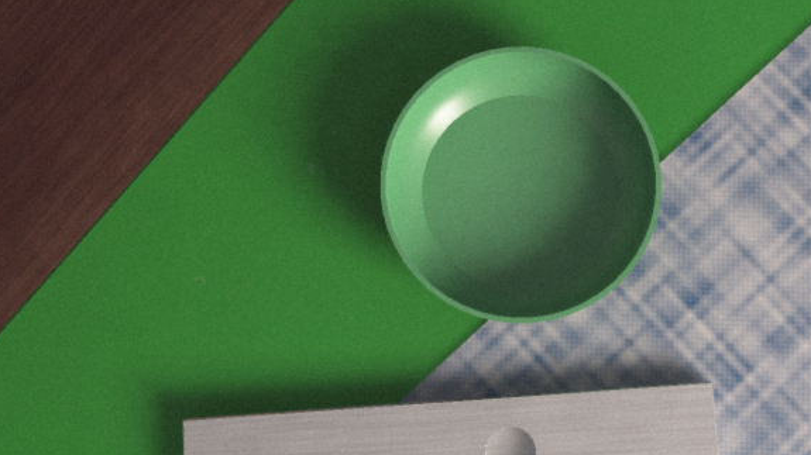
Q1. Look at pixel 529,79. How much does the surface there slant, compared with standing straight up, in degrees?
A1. 48

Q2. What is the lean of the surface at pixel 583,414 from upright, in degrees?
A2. 90

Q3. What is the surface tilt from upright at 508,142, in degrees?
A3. 90

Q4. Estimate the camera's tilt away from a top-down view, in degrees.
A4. 10

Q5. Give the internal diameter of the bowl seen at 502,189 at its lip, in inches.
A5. 3.7

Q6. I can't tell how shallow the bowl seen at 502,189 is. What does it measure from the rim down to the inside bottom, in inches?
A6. 0.7

